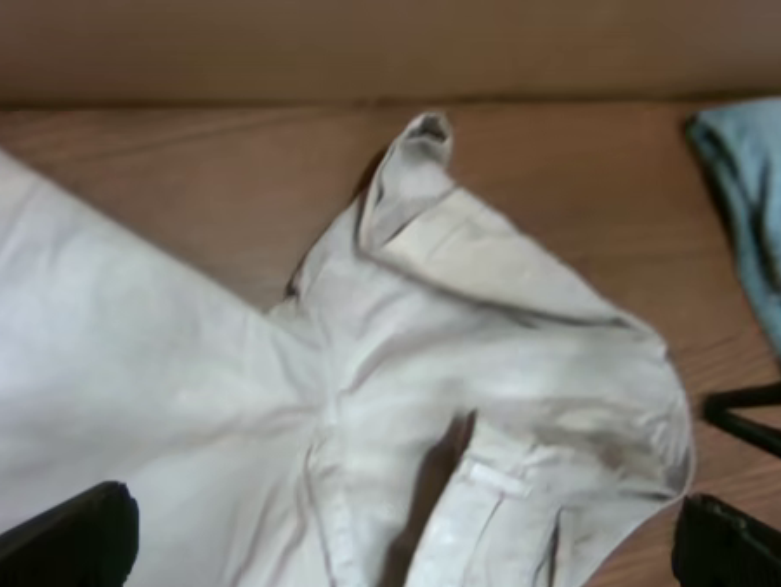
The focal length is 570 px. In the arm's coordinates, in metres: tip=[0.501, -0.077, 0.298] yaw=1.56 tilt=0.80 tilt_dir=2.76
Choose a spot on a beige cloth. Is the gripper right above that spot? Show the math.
Beige cloth: at (394, 448)
Going straight down, the gripper lands at: (244, 480)
Offset right in the image ≈ 0.097 m
Offset up in the image ≈ 0.022 m
Image right, in the arm's axes = (cos(yaw), sin(yaw)) = (cos(1.56), sin(1.56)) = (0.011, 1.000)
Image up, in the arm's axes = (-sin(yaw), cos(yaw)) = (-1.000, 0.011)
Move = offset right * image right + offset up * image up = 0.097 * (0.011, 1.000) + 0.022 * (-1.000, 0.011) = (-0.021, 0.097) m
Target = tip + move = (0.501, -0.077) + (-0.021, 0.097) = (0.480, 0.020) m
Length of the move = sqrt((-0.021)^2 + 0.097^2) = 0.099 m
Lined up (within 0.02 m)? 0.099 >= 0.02, so no
